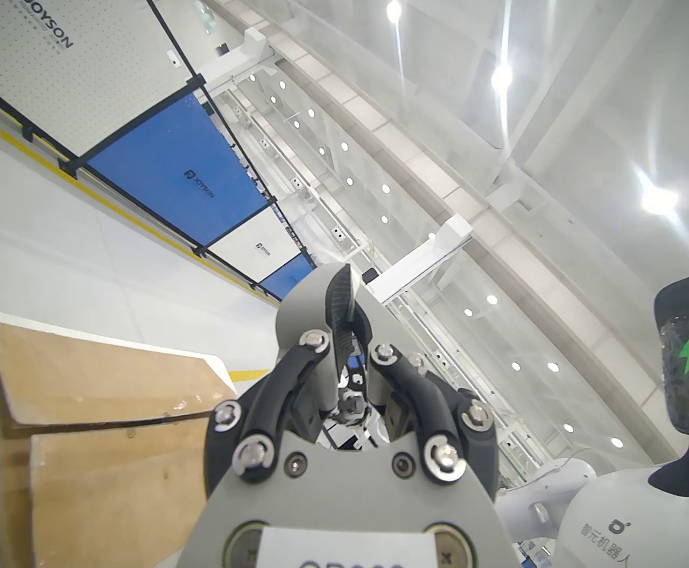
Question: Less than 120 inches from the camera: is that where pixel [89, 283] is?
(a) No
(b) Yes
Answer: (b) Yes

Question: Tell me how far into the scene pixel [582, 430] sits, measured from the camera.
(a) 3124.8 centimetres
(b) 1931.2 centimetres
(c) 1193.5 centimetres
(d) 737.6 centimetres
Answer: (d) 737.6 centimetres

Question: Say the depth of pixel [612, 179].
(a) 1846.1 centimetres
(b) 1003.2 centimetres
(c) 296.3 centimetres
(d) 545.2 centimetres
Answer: (d) 545.2 centimetres

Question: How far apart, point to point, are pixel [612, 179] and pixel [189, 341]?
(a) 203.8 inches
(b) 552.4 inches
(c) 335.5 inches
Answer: (c) 335.5 inches

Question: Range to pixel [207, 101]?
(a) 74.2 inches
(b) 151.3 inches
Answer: (a) 74.2 inches

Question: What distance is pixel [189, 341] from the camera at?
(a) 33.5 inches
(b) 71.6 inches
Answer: (b) 71.6 inches

